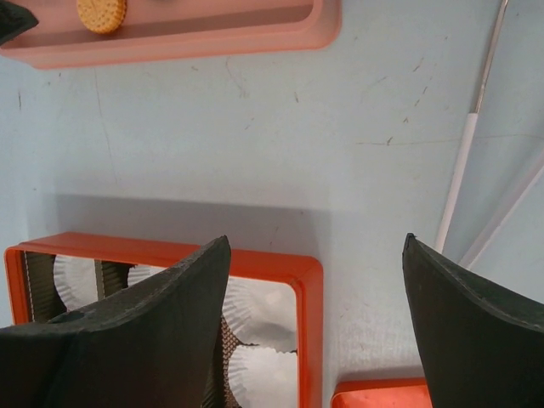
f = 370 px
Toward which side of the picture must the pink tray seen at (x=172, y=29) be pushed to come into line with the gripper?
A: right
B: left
A
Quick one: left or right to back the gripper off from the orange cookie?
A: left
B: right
B
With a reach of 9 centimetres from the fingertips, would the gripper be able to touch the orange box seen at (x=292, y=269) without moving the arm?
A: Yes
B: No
B
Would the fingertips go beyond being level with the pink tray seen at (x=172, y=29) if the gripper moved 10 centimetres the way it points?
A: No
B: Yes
A
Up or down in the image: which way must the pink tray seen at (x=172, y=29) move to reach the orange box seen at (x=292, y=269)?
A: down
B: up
A
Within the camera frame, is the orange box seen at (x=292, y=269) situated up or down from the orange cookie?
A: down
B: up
A
